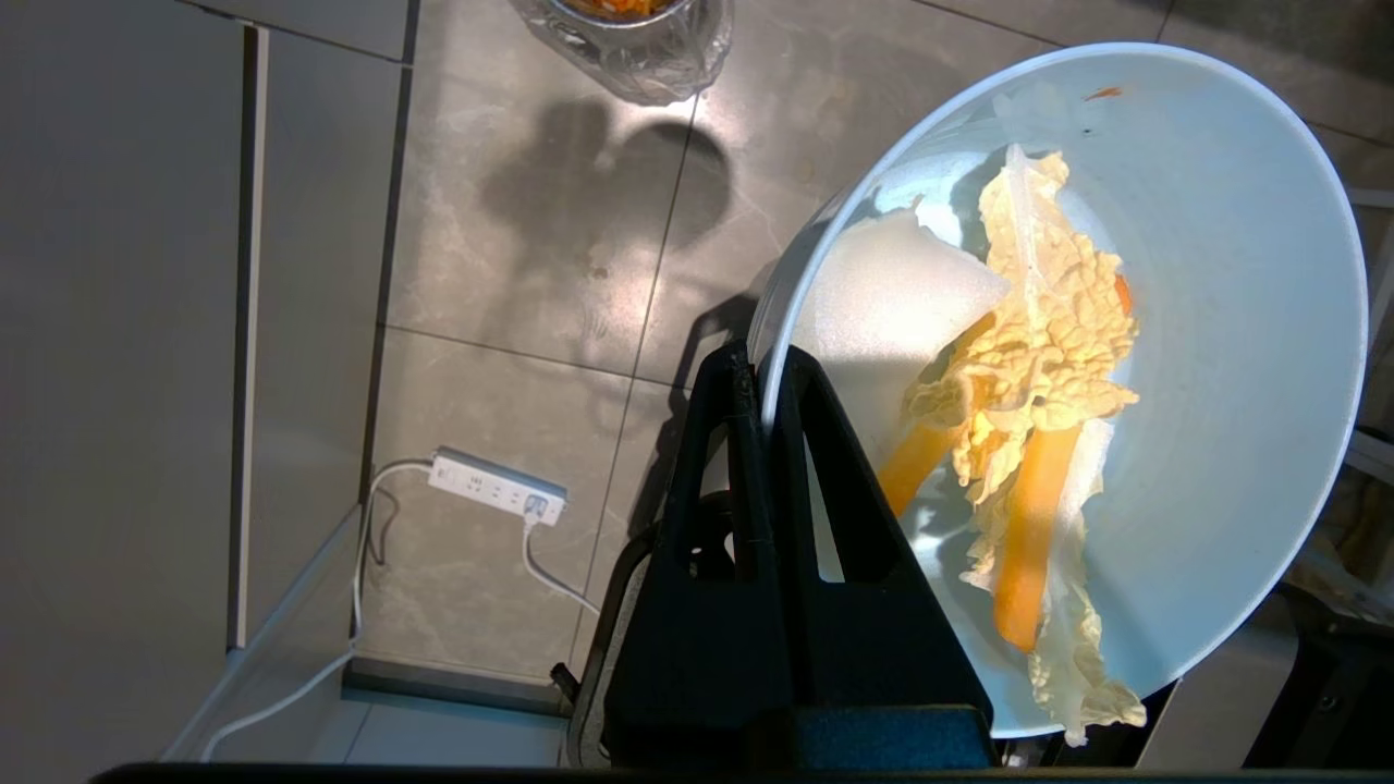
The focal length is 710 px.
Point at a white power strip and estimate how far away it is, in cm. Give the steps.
Position in the image: (486, 482)
Edges: (433, 463), (562, 510)
Size in pixels = √((562 − 433)² + (510 − 463)²) = 137 px
True size ≈ 21.5 cm
Depth = focal length × true size ÷ size in pixels = 710 × 21.5 ÷ 137 = 111.4 cm
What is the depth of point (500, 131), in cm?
97.1
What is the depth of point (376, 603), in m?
1.237
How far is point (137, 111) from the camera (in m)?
0.419
